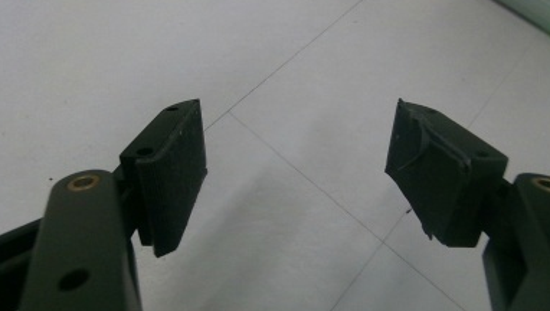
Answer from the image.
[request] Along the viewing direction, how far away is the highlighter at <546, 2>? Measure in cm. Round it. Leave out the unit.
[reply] 17
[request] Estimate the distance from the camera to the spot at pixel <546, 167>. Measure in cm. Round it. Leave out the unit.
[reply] 14
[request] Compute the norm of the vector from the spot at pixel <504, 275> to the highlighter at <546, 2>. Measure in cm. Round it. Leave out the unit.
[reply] 18
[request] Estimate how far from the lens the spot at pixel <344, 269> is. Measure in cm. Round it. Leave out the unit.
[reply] 12
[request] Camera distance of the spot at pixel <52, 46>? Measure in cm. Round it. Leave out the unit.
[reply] 17
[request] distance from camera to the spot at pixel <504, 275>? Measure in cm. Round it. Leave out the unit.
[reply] 7
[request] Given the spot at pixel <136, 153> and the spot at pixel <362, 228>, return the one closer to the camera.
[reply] spot at pixel <136, 153>
